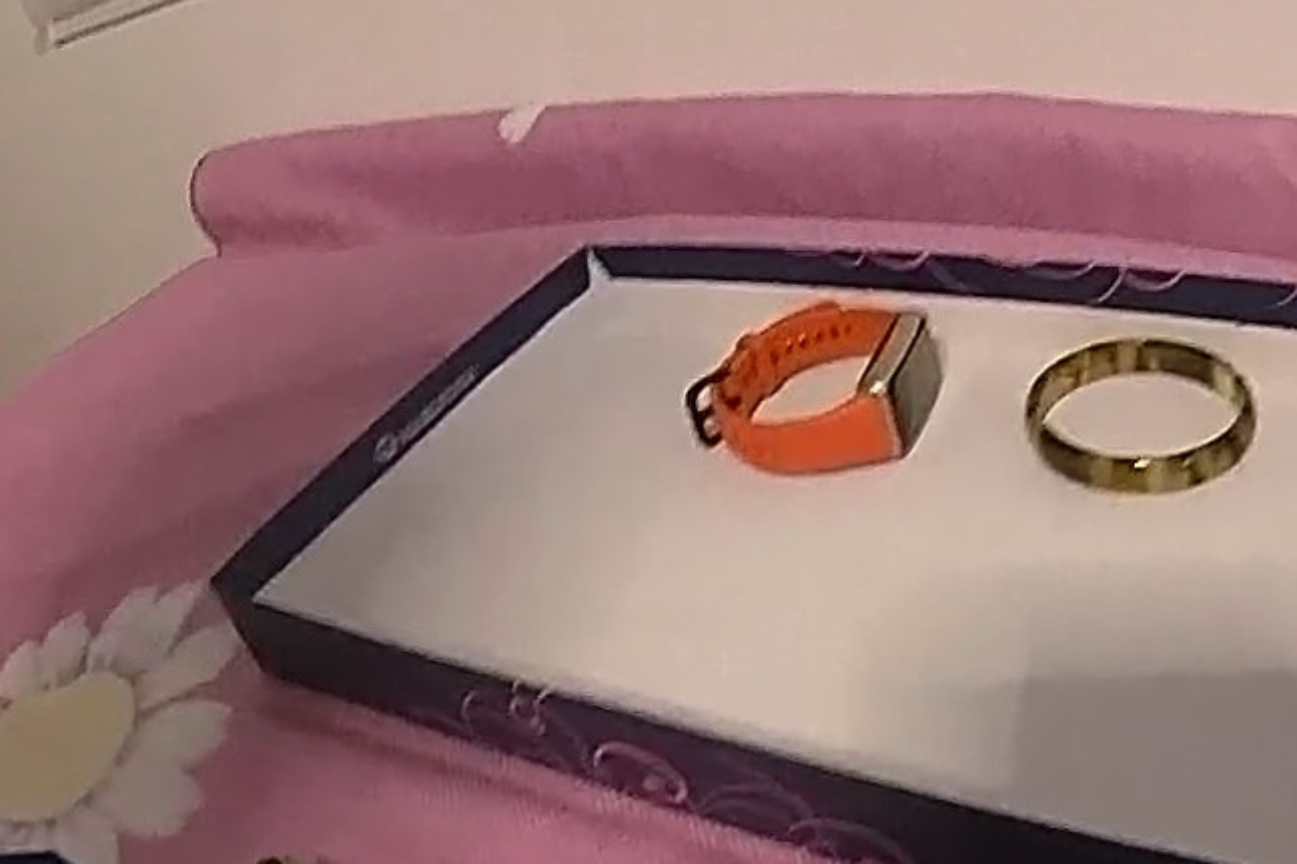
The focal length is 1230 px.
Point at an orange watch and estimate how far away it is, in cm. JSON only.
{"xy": [877, 427], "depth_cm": 31.5}
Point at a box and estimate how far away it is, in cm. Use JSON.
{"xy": [1189, 726], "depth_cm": 23.8}
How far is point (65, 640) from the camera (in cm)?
36.2
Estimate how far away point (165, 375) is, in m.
0.500
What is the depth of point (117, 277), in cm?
85.7
